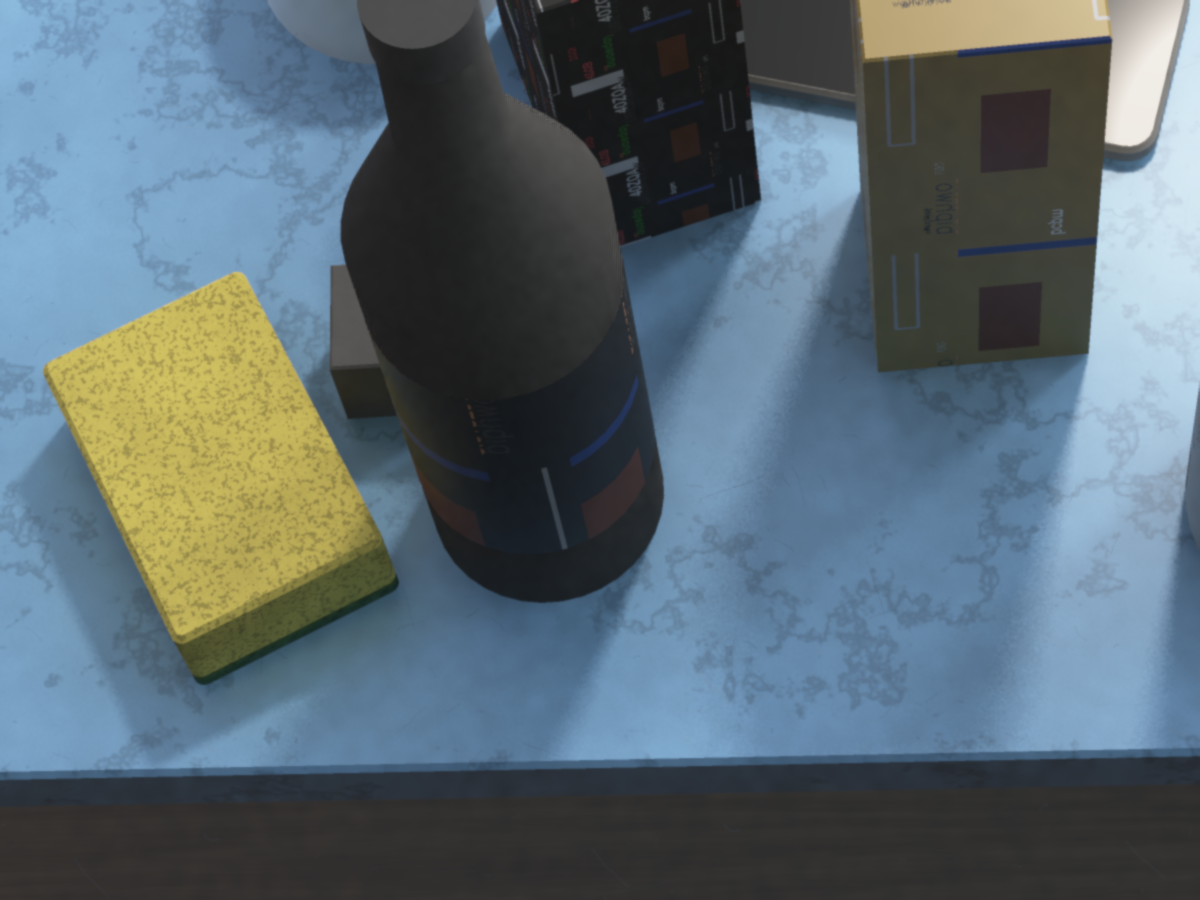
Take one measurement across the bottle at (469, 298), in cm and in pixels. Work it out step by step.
Real span ≈ 7.4 cm
Opposite edges: (365, 319), (624, 269)
Apparent span = √((624 - 365)² + (319 - 269)²) = 264 px
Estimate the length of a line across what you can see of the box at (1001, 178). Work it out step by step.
Real span ≈ 7.1 cm
Opposite edges: (860, 186), (1101, 173)
Apparent span = √((1101 - 860)² + (186 - 173)²) = 241 px
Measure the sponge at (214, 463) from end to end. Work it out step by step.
Real span ≈ 11.7 cm
Opposite edges: (141, 317), (301, 636)
Apparent span = √((301 - 141)² + (636 - 317)²) = 357 px
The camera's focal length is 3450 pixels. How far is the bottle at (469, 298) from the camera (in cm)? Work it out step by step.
Depth = focal length · real span / apparent span = 3450 · 7.4 / 264 = 96.7 cm
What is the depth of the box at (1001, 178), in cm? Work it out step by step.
Depth = focal length · real span / apparent span = 3450 · 7.1 / 241 = 101.6 cm
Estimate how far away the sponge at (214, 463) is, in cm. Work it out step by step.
Depth = focal length · real span / apparent span = 3450 · 11.7 / 357 = 113.1 cm
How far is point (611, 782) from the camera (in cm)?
109.8
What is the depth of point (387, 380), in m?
1.007
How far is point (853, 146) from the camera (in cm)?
116.9
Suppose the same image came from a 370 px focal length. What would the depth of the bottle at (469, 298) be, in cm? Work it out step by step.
Depth = focal length · real span / apparent span = 370 · 7.4 / 264 = 10.4 cm
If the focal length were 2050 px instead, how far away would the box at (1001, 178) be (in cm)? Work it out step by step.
Depth = focal length · real span / apparent span = 2050 · 7.1 / 241 = 60.4 cm
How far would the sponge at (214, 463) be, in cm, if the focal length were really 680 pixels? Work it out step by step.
Depth = focal length · real span / apparent span = 680 · 11.7 / 357 = 22.3 cm
